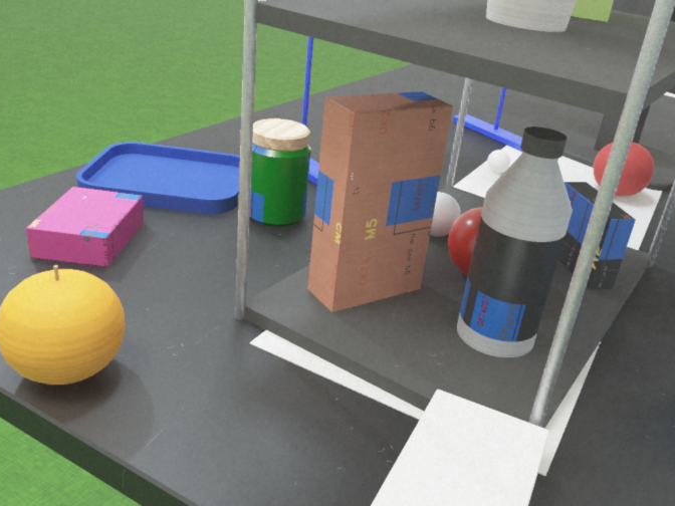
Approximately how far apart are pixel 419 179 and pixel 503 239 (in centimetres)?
9.3

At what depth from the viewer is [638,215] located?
0.832 m

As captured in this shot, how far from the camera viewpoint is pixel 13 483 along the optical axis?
1.209m

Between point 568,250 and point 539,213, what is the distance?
217 millimetres

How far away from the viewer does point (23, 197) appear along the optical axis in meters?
0.708

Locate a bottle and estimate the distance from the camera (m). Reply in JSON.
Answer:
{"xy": [516, 249], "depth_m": 0.472}

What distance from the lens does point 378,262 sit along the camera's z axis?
0.549 m

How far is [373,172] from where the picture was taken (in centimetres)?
50.2

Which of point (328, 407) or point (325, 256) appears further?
point (325, 256)

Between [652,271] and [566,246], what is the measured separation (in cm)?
11.9

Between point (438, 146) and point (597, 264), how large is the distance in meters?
0.205

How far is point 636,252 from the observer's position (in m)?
0.706

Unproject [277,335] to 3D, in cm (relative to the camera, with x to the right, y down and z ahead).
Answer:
(-4.7, 6.5, 53.4)

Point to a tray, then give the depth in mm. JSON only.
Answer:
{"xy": [167, 177], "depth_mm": 782}

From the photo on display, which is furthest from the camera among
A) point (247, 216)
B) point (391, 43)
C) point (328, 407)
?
point (247, 216)

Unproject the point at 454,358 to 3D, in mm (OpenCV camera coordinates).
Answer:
(89, 81, 508)

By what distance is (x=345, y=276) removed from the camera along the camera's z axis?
53.6 cm

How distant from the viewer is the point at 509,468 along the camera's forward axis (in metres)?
0.376

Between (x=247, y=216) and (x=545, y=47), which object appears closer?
(x=545, y=47)
